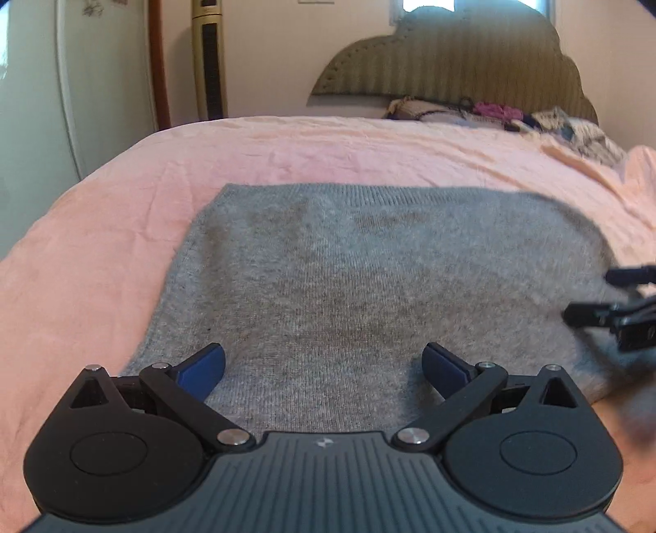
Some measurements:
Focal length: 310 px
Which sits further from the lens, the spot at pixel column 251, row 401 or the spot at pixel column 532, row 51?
the spot at pixel column 532, row 51
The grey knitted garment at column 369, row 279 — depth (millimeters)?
186 mm
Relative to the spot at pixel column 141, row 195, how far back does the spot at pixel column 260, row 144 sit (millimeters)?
144 mm
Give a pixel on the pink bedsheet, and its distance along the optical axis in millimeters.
column 102, row 253, 221 mm
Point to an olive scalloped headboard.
column 451, row 61
